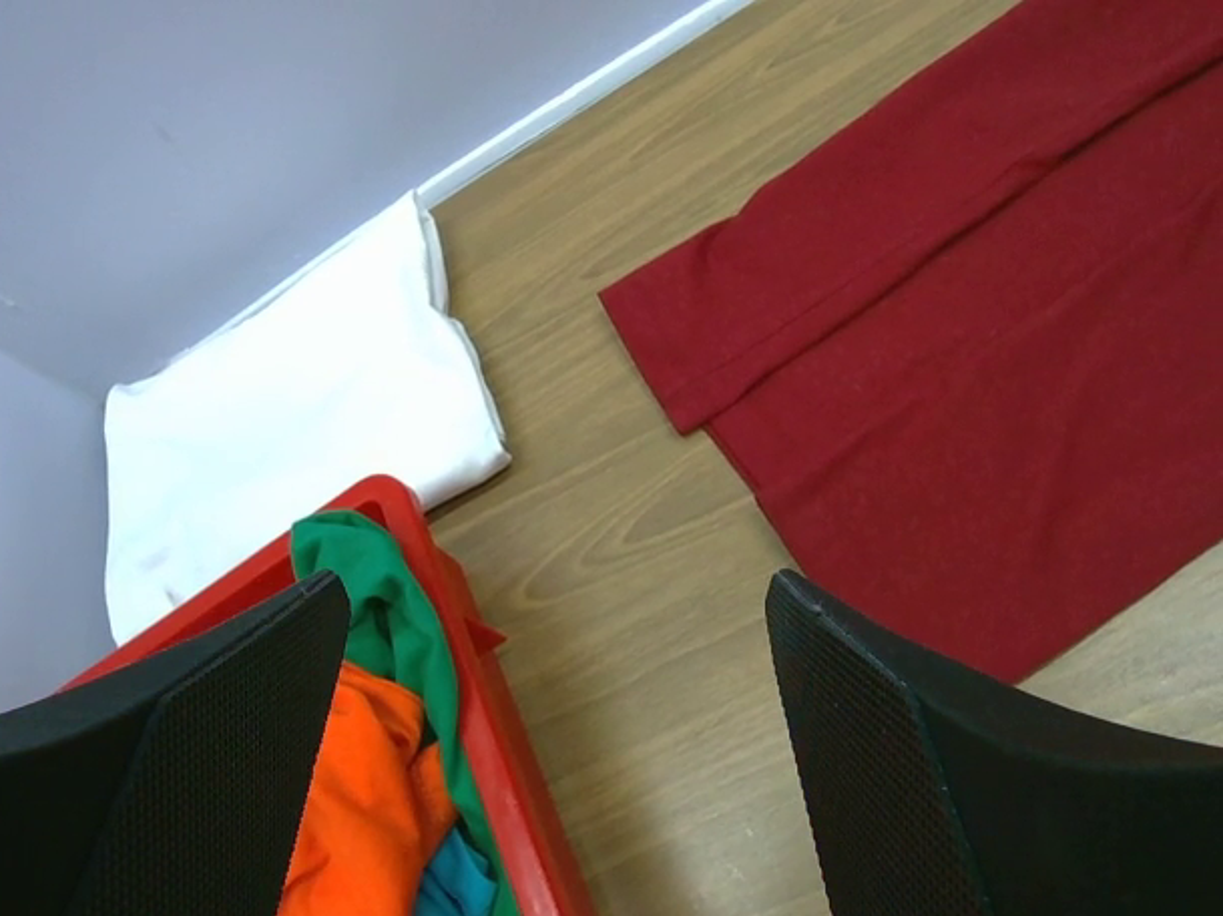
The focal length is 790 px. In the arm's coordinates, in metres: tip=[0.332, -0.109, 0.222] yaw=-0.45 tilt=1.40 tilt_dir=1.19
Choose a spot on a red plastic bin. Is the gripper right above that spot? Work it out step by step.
Red plastic bin: at (547, 882)
Going straight down, the gripper lands at: (772, 768)
Offset right in the image ≈ -0.064 m
Offset up in the image ≈ -0.043 m
Image right, in the arm's axes = (cos(yaw), sin(yaw)) = (cos(-0.45), sin(-0.45)) = (0.900, -0.435)
Image up, in the arm's axes = (-sin(yaw), cos(yaw)) = (0.435, 0.900)
Move = offset right × image right + offset up × image up = -0.064 × (0.900, -0.435) + (-0.043) × (0.435, 0.900) = (-0.076, -0.011) m
New position = tip + move = (0.332, -0.109) + (-0.076, -0.011) = (0.256, -0.120) m
Length of the move = √((-0.076)² + (-0.011)²) = 0.077 m
Lined up (within 0.02 m)? 0.077 ≥ 0.02, so no
